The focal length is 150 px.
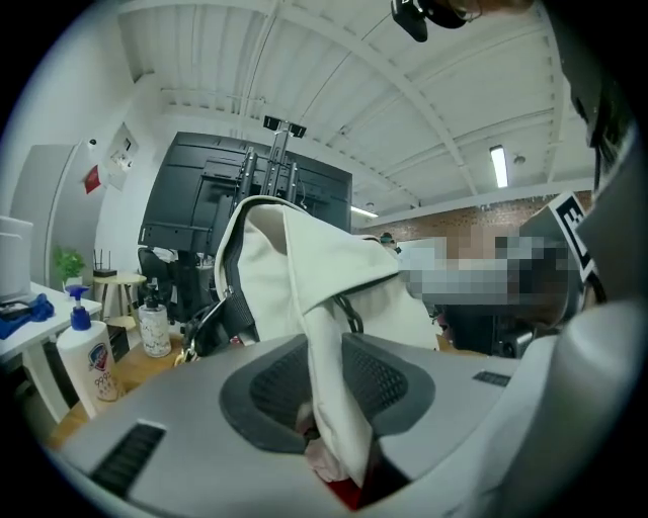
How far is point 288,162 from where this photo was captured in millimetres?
827

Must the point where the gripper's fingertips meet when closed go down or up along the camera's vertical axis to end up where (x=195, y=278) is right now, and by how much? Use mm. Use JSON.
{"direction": "down", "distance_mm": 146}

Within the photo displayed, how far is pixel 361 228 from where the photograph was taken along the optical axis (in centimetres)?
546.0

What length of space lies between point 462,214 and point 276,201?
4.51 meters

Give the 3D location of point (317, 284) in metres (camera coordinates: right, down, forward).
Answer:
(-0.005, 0.022, 0.121)

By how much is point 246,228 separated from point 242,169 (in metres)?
0.67

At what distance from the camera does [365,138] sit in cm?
205.7

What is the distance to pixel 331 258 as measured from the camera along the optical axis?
0.463ft

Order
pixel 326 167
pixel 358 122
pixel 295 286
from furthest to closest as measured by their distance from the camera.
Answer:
pixel 358 122 > pixel 326 167 > pixel 295 286

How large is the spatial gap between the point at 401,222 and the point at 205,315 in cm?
509.3

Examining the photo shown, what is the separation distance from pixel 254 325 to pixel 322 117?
2600mm

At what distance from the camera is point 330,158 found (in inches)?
96.58

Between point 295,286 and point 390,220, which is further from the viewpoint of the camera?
point 390,220

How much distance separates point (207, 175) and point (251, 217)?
27.69 inches

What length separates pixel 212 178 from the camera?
1.926 ft

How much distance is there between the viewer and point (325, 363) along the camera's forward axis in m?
0.10

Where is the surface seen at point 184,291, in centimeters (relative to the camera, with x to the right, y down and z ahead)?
(-125.9, 31.9, 108.6)

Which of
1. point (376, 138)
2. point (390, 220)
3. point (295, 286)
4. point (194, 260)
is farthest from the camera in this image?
point (390, 220)

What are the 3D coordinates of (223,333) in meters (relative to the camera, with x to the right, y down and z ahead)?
(-0.081, 0.062, 0.103)

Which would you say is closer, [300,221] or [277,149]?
[300,221]

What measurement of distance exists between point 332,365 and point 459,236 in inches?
171.69

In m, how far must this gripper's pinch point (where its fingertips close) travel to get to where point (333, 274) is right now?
0.04

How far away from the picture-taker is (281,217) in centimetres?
17.4

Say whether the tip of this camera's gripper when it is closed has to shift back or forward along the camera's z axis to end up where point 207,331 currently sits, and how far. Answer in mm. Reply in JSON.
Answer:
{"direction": "back", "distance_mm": 26}

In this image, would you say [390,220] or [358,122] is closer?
[358,122]

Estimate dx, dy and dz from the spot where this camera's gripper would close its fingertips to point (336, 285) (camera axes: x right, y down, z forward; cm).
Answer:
(0.2, -3.0, 1.2)

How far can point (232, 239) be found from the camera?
140 millimetres
